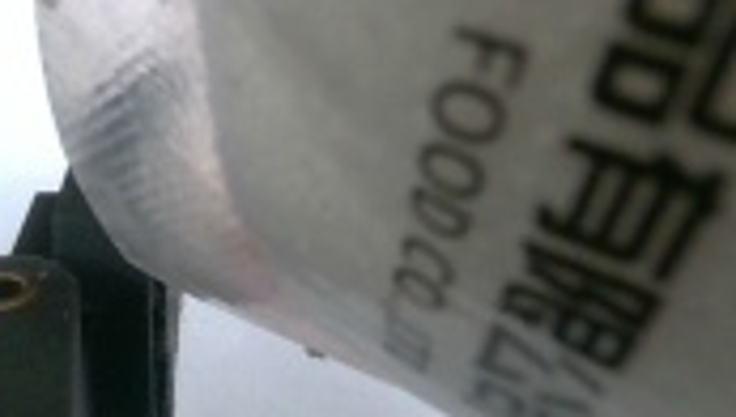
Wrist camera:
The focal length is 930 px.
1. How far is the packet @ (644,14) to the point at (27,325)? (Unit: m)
0.058 metres
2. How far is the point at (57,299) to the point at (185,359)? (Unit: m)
0.157 metres
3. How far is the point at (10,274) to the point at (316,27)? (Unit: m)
0.048 metres
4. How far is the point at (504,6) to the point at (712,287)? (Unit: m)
0.017 metres
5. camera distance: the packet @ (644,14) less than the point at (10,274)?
yes
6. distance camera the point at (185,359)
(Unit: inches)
9.2 inches
